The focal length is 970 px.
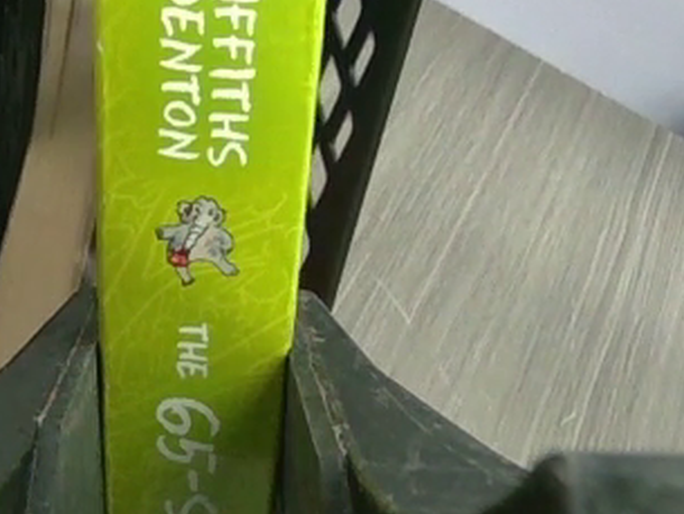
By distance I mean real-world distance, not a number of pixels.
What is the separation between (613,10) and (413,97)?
0.528ft

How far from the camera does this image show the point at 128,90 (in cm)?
9.5

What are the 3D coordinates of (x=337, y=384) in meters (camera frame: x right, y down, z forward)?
(-0.001, 0.013, 0.104)

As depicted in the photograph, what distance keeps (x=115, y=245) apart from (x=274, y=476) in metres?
0.04

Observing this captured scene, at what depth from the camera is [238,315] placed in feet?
0.36

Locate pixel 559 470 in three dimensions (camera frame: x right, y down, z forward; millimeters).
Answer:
(8, 8, 41)

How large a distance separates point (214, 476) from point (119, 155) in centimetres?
4.5

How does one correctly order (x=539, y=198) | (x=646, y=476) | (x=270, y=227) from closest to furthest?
(x=646, y=476) → (x=270, y=227) → (x=539, y=198)

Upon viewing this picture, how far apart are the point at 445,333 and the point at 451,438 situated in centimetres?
38.6

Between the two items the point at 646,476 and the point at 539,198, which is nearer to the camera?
the point at 646,476

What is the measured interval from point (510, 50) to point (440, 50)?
0.05m

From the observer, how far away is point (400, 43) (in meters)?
0.21

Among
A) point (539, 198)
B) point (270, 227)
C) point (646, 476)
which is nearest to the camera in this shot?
point (646, 476)

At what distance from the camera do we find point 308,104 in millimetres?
99

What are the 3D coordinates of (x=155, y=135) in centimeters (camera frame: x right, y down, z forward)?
(-1.9, -1.2, 9.8)

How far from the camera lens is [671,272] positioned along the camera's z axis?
1.821 ft

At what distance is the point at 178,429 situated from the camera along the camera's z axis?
0.386 feet

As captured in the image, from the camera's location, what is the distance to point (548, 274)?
0.52 metres

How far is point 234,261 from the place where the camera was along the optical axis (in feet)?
0.35

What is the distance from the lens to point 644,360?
511mm
